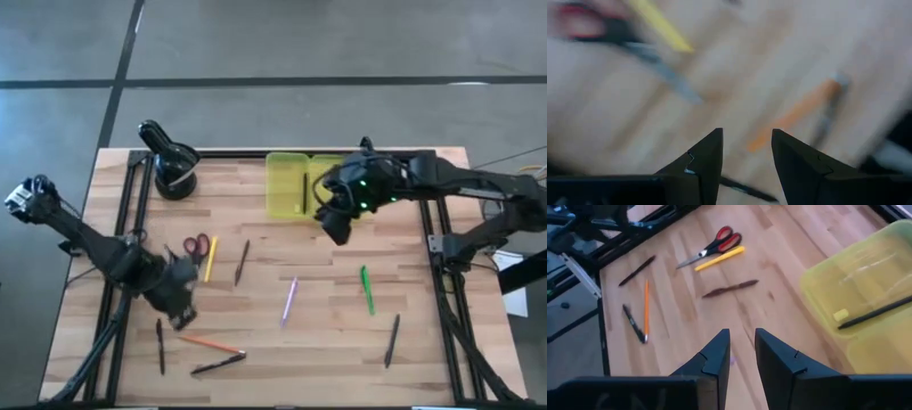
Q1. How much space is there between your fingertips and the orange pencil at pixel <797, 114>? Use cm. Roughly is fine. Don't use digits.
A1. Eighteen centimetres

